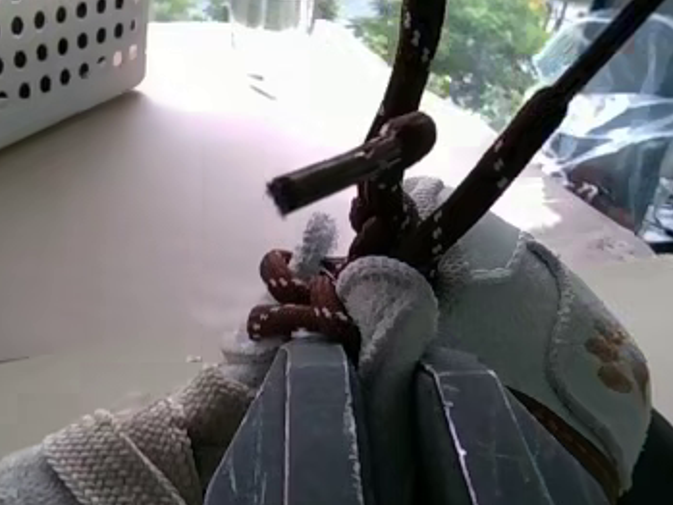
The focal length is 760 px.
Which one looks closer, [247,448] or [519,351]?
[247,448]

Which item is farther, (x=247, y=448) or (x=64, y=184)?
(x=64, y=184)

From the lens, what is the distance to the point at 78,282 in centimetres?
28.1

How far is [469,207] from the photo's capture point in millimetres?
127

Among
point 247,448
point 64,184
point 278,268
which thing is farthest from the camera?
point 64,184

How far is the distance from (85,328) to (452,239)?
16.6cm

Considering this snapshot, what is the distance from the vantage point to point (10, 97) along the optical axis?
35.9 centimetres

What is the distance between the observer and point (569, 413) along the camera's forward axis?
0.409ft

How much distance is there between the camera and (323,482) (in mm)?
67

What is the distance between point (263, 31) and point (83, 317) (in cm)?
38.9

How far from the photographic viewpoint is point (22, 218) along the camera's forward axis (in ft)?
1.011

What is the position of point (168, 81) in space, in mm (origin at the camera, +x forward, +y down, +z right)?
(465, -101, -101)

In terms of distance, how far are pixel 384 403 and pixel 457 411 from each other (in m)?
0.017

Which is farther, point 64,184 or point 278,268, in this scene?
point 64,184

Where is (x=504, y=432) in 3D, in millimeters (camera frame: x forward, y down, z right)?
(76, 18, 17)

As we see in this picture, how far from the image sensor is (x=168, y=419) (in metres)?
0.106

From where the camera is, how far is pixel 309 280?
0.399ft

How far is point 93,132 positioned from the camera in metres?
0.384

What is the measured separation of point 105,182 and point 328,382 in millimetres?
282

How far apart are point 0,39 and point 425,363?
1.050 ft

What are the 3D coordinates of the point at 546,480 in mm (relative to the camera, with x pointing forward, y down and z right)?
(70, 22, 20)

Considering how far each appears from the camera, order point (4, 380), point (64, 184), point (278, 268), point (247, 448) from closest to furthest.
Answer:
point (247, 448) → point (278, 268) → point (4, 380) → point (64, 184)
